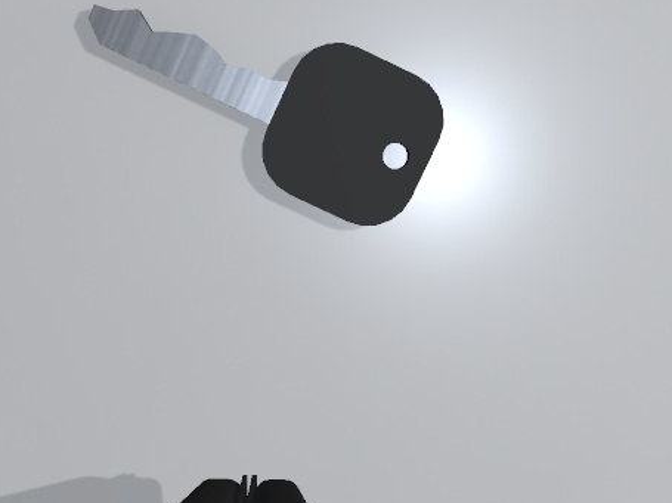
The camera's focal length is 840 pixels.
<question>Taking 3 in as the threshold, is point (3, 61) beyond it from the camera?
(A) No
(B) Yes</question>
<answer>(B) Yes</answer>
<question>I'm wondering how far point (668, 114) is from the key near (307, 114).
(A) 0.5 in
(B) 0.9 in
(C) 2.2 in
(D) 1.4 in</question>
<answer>(C) 2.2 in</answer>
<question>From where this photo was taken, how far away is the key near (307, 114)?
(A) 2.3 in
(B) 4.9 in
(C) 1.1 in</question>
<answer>(B) 4.9 in</answer>
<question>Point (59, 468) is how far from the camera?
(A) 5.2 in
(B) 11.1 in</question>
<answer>(A) 5.2 in</answer>
